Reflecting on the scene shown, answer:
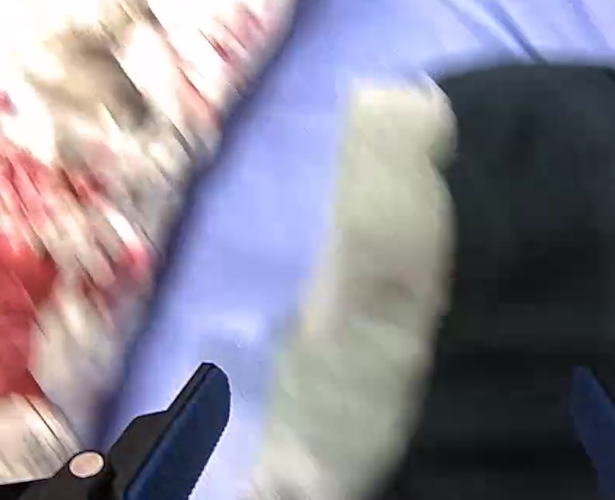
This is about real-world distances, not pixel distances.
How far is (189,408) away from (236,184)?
0.126 m

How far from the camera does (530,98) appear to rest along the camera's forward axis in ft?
0.463

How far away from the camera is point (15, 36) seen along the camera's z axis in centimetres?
14.4

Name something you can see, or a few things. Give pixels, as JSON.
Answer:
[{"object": "grey-white ribbed waistband", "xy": [375, 304]}]

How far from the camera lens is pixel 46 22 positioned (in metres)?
0.151

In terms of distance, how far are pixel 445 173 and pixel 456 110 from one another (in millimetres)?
23

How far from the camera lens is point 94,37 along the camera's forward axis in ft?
0.535

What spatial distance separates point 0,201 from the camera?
150 millimetres

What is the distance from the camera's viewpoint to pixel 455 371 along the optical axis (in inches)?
5.31

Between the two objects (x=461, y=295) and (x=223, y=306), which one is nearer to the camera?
(x=461, y=295)

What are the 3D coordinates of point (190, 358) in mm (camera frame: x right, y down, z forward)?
(-48, 43, 185)

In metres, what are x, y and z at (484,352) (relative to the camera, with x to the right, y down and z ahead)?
(0.052, 0.031, 0.133)

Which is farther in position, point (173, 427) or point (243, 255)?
point (243, 255)

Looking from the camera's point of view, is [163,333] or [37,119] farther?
[163,333]

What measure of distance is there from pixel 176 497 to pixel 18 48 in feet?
0.529

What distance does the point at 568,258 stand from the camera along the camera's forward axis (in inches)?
5.10

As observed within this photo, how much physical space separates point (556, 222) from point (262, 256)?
0.111 meters

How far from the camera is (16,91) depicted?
149mm
